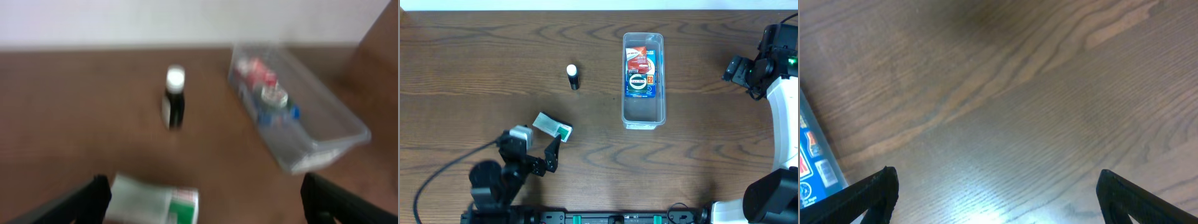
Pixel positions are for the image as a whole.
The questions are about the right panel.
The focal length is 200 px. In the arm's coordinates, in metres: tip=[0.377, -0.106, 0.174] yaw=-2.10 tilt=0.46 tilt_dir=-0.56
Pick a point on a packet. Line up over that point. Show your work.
Packet: pixel (812, 156)
Going straight down, the gripper lands at: (995, 139)
Gap right in the image ~ -0.231 m
Gap up in the image ~ -0.019 m
Image right, in the arm's axes = (cos(yaw), sin(yaw)) = (cos(-2.10), sin(-2.10)) = (-0.505, -0.863)
Image up, in the arm's axes = (-sin(yaw), cos(yaw)) = (0.863, -0.505)
Move = gap right * image right + gap up * image up = -0.231 * (-0.505, -0.863) + (-0.019) * (0.863, -0.505) = (0.100, 0.209) m
New position = tip + move = (0.377, -0.106) + (0.100, 0.209) = (0.477, 0.103) m
Distance to move = sqrt(0.100**2 + 0.209**2) = 0.232 m
Lined up before moving (within 0.02 m)? 0.232 >= 0.02, so no
